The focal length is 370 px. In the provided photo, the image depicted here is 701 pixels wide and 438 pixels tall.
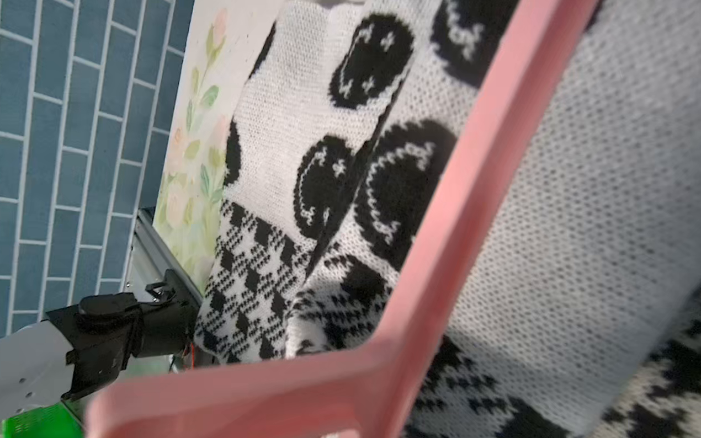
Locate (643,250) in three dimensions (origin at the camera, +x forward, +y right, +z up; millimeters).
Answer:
(117, 87, -10)

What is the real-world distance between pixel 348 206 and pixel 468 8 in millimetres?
84

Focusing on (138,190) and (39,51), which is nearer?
(39,51)

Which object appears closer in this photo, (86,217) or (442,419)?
(442,419)

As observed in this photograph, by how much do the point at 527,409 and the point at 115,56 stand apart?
0.678 meters

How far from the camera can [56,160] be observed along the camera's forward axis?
1.835ft

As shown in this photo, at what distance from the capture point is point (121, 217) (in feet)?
2.114

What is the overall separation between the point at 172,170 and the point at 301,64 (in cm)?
36.5

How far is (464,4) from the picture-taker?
0.140m

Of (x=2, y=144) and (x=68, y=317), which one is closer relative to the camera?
(x=68, y=317)

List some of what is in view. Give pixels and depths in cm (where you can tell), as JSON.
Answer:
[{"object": "scarf", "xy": [564, 195], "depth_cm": 12.3}, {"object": "hanger", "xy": [419, 292]}]

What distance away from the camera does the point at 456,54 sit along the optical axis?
0.469 feet

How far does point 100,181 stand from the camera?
0.607 metres

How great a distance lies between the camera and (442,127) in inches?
5.86

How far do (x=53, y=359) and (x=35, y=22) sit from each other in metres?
0.445

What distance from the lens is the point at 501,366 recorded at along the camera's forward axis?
0.436 feet

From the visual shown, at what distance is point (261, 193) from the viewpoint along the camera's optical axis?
0.301 meters

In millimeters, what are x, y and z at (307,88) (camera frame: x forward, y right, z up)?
(275, -32, 85)
